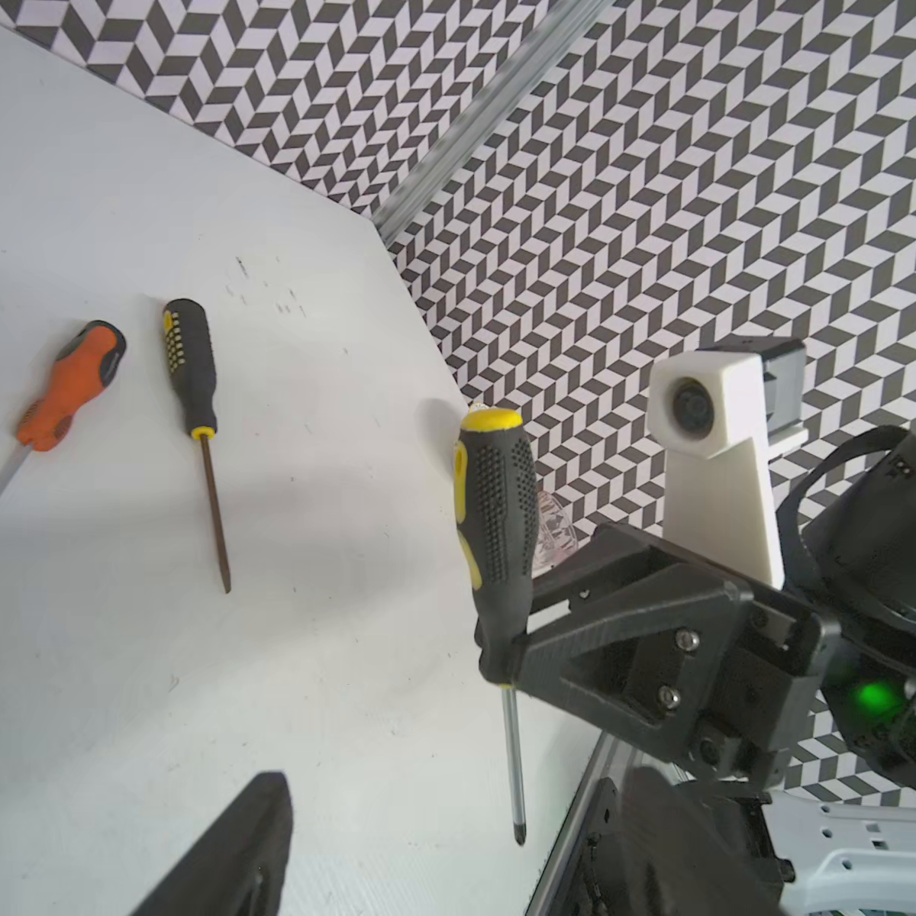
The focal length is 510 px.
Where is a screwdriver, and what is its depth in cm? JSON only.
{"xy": [187, 329], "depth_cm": 34.3}
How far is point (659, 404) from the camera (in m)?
0.196
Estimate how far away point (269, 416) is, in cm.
40.4
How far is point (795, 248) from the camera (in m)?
0.570
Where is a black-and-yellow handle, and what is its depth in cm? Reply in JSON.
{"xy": [492, 449], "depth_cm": 15.2}
